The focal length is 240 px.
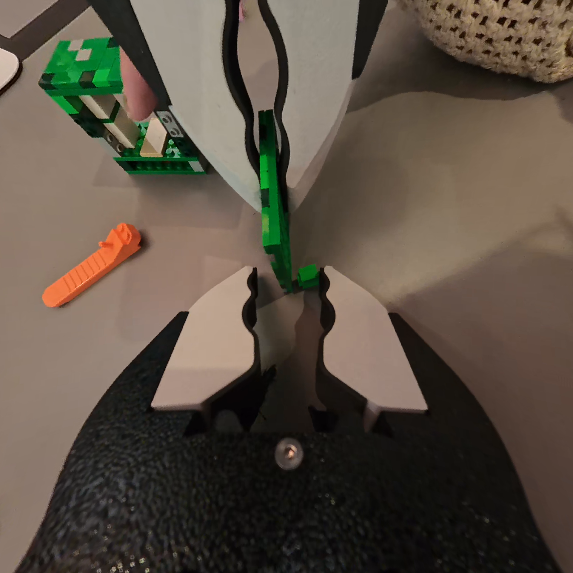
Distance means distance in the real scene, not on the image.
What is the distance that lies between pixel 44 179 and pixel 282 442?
0.268 meters

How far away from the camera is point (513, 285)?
0.134m

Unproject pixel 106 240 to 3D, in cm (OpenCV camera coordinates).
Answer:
(-12.1, -3.0, 16.1)

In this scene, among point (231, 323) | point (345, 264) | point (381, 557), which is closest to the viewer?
point (381, 557)

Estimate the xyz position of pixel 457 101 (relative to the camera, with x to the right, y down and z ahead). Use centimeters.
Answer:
(12.3, -13.4, 17.4)

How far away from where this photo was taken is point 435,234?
0.147 meters

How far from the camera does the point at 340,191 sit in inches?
6.40

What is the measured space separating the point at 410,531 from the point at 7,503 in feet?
0.673

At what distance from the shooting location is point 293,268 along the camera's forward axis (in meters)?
0.150

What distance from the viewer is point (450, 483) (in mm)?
46

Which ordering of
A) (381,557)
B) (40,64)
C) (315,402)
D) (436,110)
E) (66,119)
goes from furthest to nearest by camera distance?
(40,64) > (66,119) > (436,110) > (315,402) > (381,557)

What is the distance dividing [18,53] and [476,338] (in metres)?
0.477

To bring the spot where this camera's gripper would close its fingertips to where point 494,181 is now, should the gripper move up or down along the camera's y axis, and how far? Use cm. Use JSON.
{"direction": "up", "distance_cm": 5.7}

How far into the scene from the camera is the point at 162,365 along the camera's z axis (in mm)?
72

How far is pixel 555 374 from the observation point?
4.70 inches

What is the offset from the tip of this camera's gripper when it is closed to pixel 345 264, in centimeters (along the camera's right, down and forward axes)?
(3.6, -0.4, 0.4)

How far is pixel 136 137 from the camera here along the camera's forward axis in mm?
172

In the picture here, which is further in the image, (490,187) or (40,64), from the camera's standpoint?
(40,64)

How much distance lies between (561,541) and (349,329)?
0.133 metres

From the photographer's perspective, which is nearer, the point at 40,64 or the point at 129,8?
the point at 129,8

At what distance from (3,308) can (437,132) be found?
1.055 ft

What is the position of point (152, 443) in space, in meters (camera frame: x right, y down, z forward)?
(-0.030, 0.036, 0.054)

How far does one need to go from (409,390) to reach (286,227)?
9.1cm

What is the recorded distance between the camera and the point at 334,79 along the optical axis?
0.256ft

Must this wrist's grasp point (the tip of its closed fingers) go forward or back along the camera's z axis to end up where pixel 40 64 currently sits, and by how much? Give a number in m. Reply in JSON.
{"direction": "forward", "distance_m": 0.095}

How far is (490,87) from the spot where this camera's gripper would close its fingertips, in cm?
20.1

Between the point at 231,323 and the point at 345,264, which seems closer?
the point at 231,323
